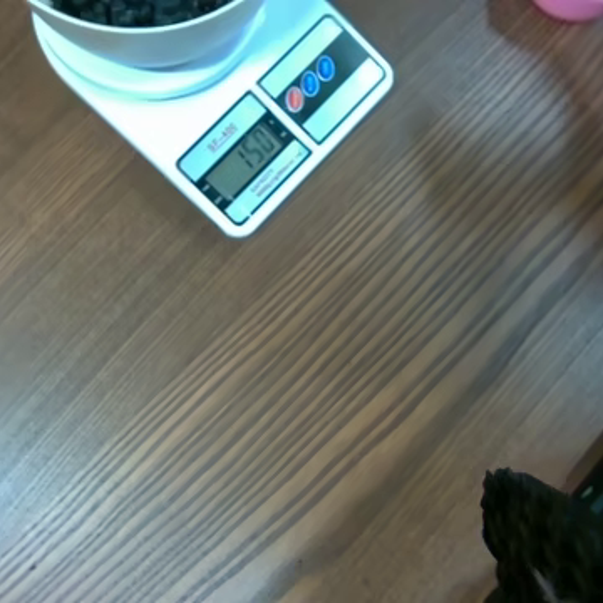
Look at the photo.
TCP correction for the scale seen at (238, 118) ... left 1 cm and up 3 cm
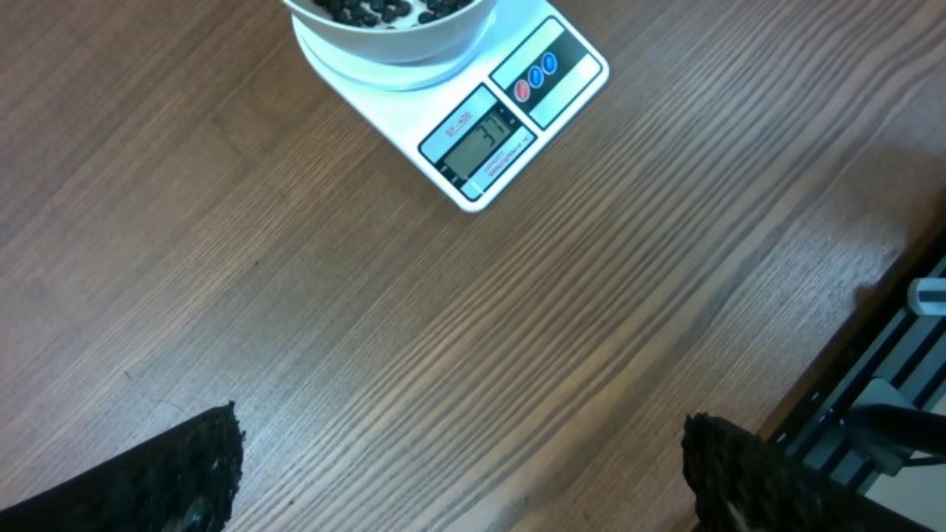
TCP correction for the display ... right 1 cm and up 1 cm
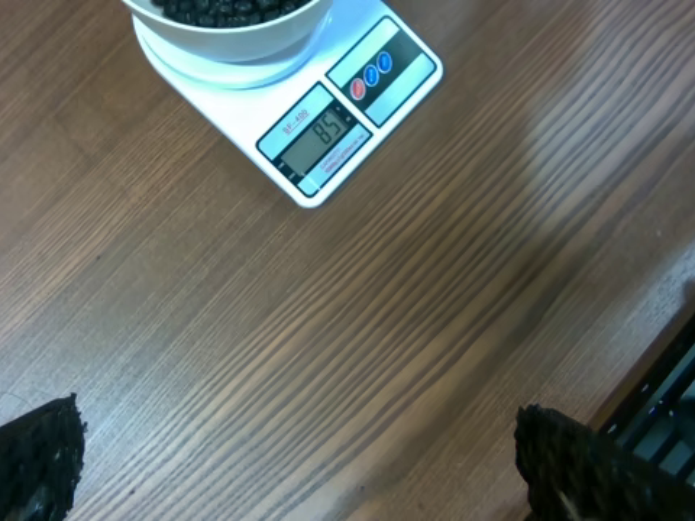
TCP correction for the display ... right 1 cm and up 1 cm
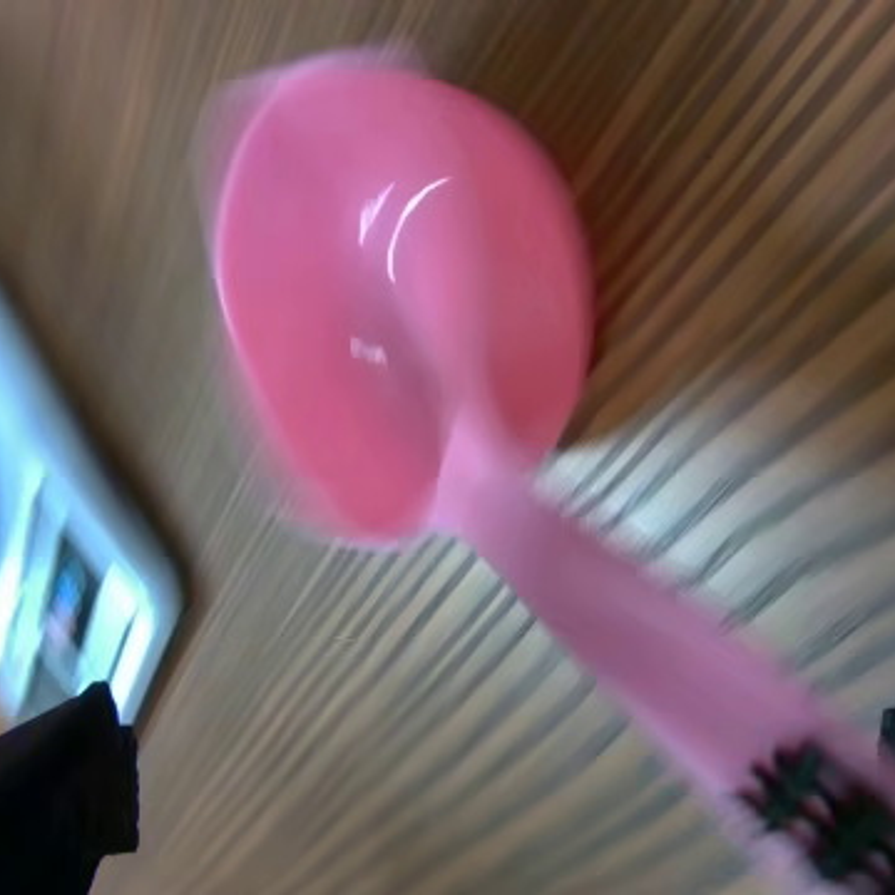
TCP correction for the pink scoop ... left 2 cm and up 5 cm
